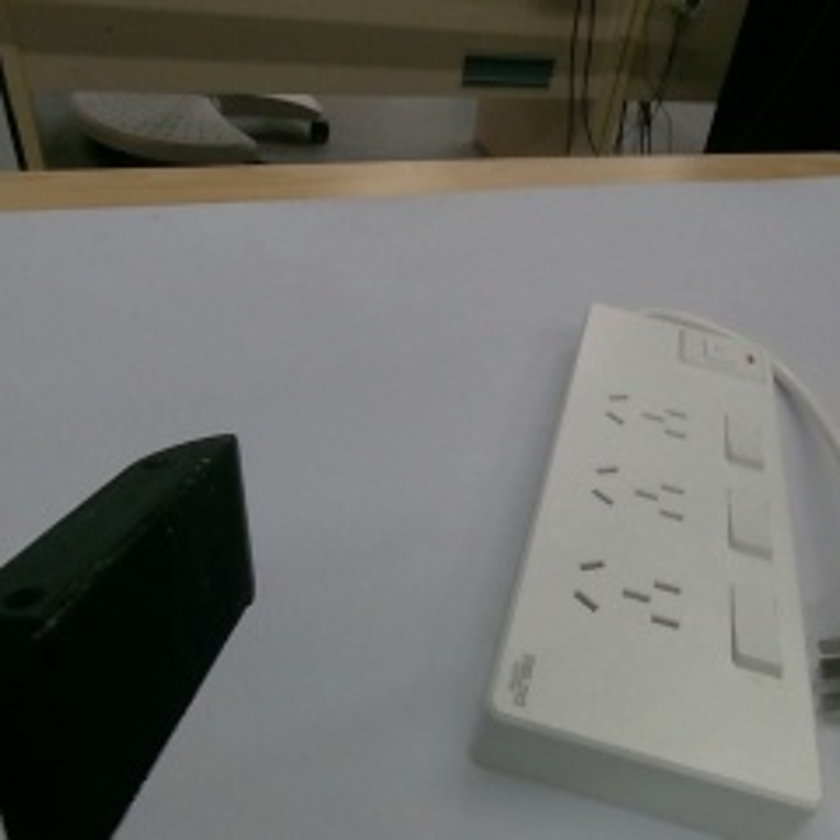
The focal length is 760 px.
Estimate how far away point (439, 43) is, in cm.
151.5
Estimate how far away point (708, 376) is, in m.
0.315
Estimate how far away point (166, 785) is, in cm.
17.9
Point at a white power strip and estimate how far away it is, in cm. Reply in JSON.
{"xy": [673, 565], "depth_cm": 23.1}
